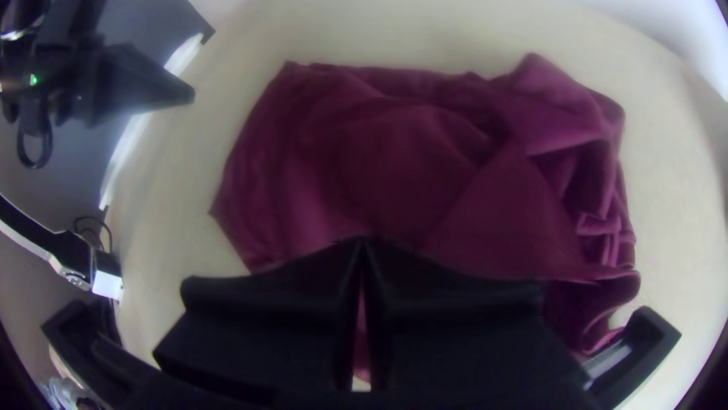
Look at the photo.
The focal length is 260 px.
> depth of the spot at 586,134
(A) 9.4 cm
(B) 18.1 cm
A
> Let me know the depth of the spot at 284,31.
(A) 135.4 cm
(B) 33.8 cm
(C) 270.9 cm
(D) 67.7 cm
B
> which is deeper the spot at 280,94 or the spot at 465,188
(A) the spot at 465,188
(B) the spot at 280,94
B
